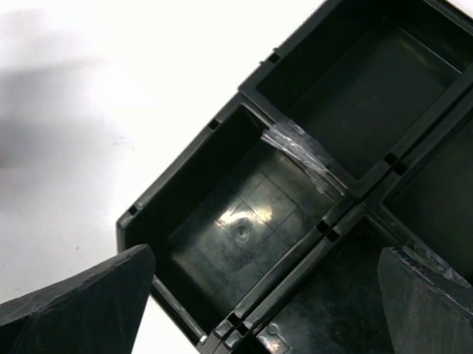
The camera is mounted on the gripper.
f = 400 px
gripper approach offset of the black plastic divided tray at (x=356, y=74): 23.8 cm
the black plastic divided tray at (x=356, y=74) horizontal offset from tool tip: right 7.4 cm
